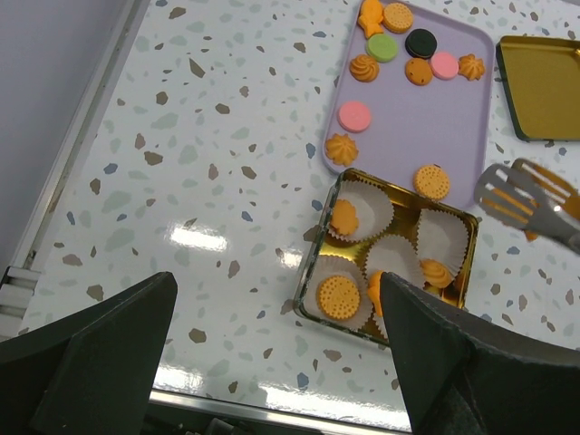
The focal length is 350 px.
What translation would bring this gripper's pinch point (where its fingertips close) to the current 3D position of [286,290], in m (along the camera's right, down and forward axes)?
(-0.002, 0.055, 0.253)

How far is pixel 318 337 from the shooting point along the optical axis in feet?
1.289

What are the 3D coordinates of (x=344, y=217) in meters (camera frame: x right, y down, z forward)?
(0.057, -0.003, 0.409)

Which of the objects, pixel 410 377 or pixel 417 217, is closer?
pixel 410 377

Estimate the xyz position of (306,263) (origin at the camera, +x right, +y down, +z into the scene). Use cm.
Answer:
(1.2, 4.7, 38.4)

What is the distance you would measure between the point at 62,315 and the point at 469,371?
1.314 ft

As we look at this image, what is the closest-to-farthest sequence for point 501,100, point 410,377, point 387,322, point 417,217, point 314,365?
point 410,377, point 387,322, point 314,365, point 417,217, point 501,100

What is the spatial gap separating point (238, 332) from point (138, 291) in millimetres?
283

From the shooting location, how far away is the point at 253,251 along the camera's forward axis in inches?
15.98

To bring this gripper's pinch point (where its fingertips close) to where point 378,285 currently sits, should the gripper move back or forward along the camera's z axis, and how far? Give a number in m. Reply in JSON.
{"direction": "forward", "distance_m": 0.232}

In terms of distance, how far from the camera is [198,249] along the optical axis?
1.302ft

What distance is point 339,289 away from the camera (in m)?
0.392

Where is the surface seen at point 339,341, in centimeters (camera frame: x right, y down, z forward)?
(4.9, 13.5, 39.5)

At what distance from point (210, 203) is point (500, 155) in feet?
1.334

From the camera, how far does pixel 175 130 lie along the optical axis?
42.9 cm

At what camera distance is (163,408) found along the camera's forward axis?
345mm

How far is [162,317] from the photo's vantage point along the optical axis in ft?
0.432

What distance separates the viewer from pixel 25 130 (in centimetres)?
37.2

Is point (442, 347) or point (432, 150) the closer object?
point (442, 347)

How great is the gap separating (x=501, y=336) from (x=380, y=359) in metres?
0.347

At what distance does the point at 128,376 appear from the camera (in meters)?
0.104

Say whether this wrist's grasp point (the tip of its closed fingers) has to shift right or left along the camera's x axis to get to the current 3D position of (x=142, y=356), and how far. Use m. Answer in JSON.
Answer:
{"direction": "left", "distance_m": 0.042}

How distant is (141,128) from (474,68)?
18.57 inches

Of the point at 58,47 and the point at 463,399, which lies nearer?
the point at 463,399

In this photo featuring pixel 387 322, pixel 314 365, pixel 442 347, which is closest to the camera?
pixel 442 347

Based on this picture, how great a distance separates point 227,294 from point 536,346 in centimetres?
34.4

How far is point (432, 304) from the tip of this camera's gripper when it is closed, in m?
0.066
